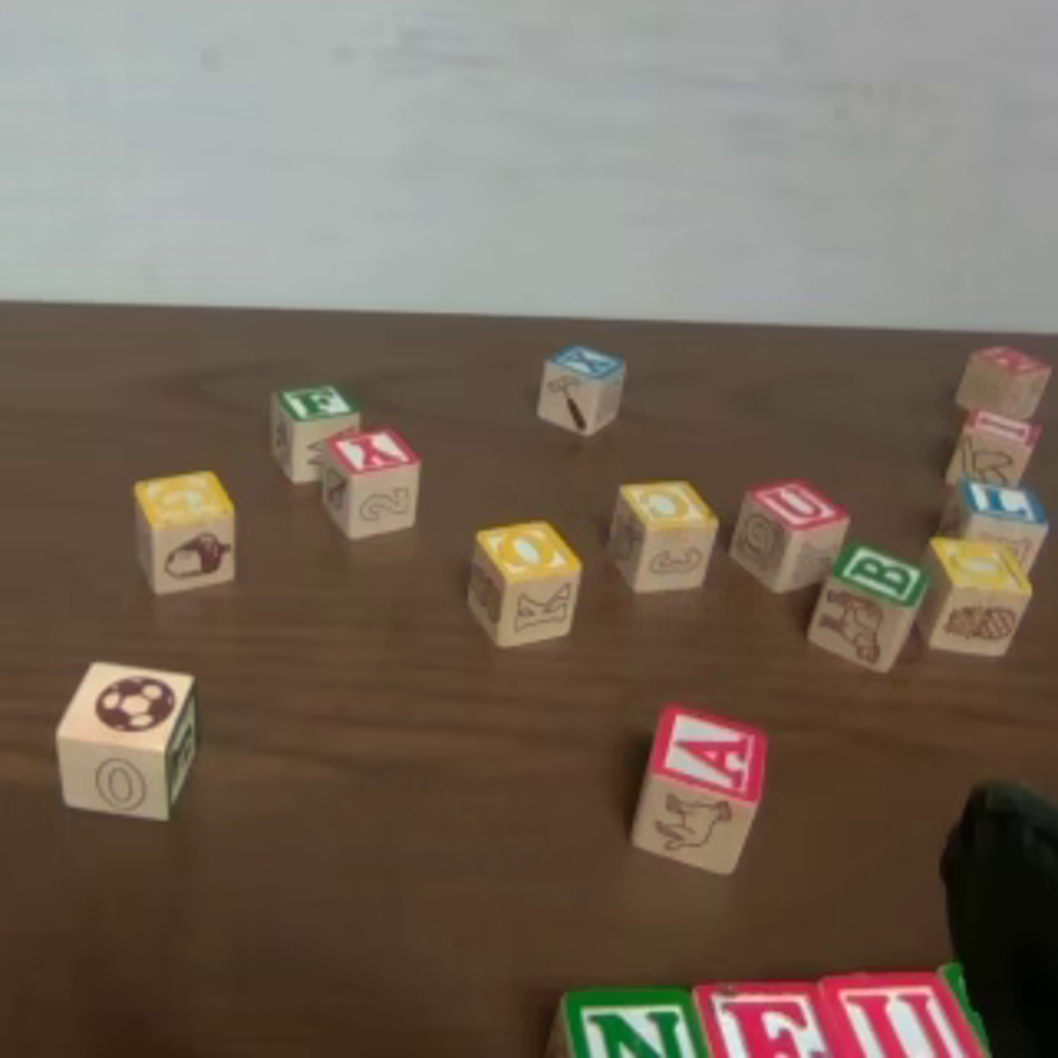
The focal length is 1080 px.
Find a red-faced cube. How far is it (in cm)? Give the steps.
Pixel: (370, 463)
Opposite edges: (370, 433), (370, 535)
Apparent size = 535 - 433 = 102 px
Real size ≈ 4.1 cm
Distance = focal length * real size / apparent size = 1080 * 4.1 / 102 = 43.4 cm
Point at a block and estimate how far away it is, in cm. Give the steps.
Pixel: (130, 726)
Opposite edges: (116, 811), (138, 667)
Apparent size = sqrt((138 - 116)^2 + (811 - 667)^2) = 146 px
Real size ≈ 3.9 cm
Distance = focal length * real size / apparent size = 1080 * 3.9 / 146 = 28.8 cm
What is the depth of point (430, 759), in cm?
32.9
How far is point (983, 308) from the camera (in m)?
0.674
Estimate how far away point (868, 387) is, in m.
0.590
